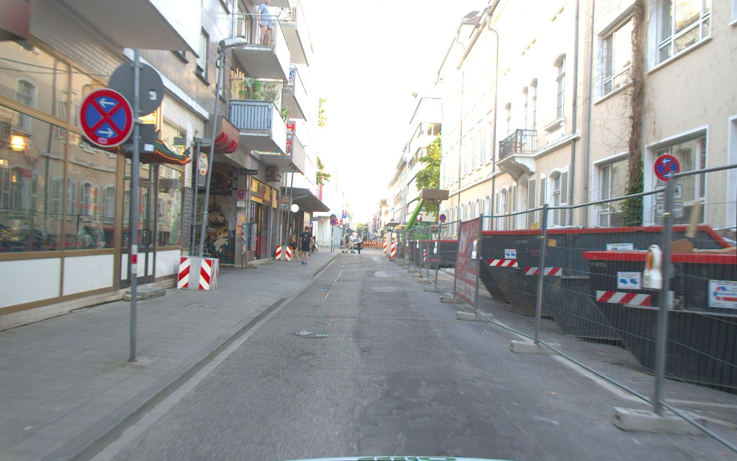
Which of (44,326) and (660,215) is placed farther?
(660,215)

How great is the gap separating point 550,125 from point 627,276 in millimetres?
18040

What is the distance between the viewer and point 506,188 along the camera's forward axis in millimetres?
30597

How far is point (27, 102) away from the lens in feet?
29.0

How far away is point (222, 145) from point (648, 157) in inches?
460

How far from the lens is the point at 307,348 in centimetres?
854

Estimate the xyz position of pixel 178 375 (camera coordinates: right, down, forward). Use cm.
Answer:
(-211, 152, 667)

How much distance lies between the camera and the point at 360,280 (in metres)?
23.7

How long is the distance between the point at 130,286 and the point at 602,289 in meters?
9.12

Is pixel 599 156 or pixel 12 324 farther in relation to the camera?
pixel 599 156

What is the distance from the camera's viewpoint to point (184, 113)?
611 inches

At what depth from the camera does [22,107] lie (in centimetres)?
813

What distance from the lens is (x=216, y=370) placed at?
7.38 m

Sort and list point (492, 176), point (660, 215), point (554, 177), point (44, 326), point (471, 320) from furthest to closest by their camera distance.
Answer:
1. point (492, 176)
2. point (554, 177)
3. point (660, 215)
4. point (471, 320)
5. point (44, 326)

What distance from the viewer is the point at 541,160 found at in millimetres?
24628

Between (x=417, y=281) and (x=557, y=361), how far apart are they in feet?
52.1

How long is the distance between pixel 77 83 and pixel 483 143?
2904cm

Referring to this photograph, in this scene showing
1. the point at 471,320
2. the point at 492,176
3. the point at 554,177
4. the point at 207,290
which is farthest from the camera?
the point at 492,176

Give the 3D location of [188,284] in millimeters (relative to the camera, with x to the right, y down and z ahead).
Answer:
(-4564, 1348, 15198)

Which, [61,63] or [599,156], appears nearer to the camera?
[61,63]

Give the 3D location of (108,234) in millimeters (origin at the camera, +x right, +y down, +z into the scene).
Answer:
(-4953, 130, 11528)

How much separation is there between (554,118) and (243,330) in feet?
57.0

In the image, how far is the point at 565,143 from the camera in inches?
853
